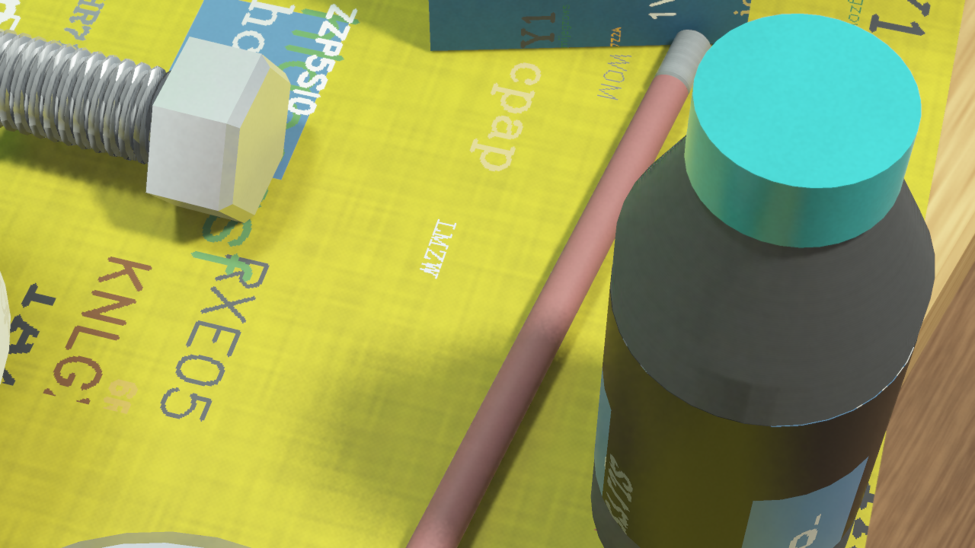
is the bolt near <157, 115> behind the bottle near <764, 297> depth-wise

Yes

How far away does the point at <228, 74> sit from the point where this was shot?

About 358 millimeters

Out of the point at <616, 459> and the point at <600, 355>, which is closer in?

The point at <616, 459>

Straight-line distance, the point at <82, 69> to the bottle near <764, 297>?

About 165 millimeters

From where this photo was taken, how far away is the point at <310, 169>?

About 385 millimeters

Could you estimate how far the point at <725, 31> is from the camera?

About 400 millimeters

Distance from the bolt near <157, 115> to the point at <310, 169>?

About 41 millimeters

